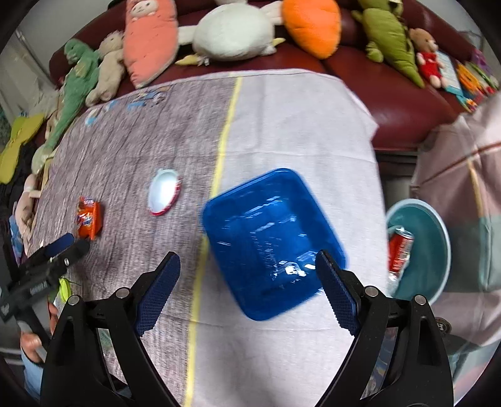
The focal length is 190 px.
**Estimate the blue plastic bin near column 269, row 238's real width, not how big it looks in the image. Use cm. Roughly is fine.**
12 cm

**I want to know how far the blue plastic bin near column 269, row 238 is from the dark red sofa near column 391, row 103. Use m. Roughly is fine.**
0.57 m

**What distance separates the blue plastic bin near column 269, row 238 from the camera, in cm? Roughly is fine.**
24 cm

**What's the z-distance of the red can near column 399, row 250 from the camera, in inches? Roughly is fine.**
13 in

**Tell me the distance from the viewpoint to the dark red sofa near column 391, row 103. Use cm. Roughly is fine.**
41 cm

